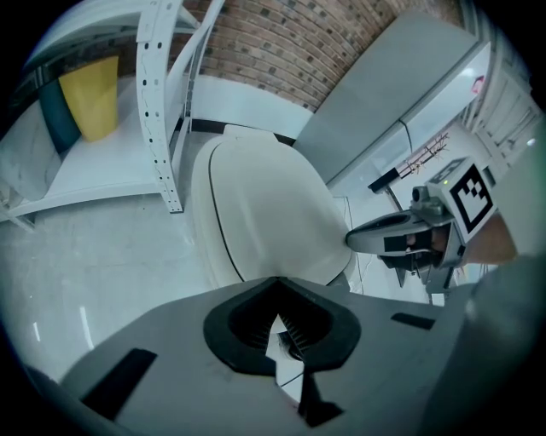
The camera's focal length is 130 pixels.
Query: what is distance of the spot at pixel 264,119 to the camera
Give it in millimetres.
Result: About 791 mm.
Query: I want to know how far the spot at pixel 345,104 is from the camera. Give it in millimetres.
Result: About 590 mm.
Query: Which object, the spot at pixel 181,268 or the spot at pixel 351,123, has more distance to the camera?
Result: The spot at pixel 351,123.
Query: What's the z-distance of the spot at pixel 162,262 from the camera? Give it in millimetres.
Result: About 368 mm.
